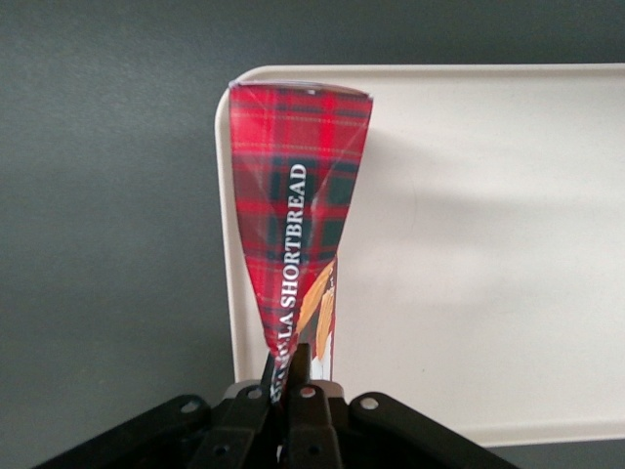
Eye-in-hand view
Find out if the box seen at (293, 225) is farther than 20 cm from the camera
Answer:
No
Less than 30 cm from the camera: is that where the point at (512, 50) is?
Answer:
Yes
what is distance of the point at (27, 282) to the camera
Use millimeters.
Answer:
246 mm
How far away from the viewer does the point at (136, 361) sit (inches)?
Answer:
10.4 in
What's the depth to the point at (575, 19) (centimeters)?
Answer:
22.7 cm
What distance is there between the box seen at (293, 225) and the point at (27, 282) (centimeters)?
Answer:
23.1 cm
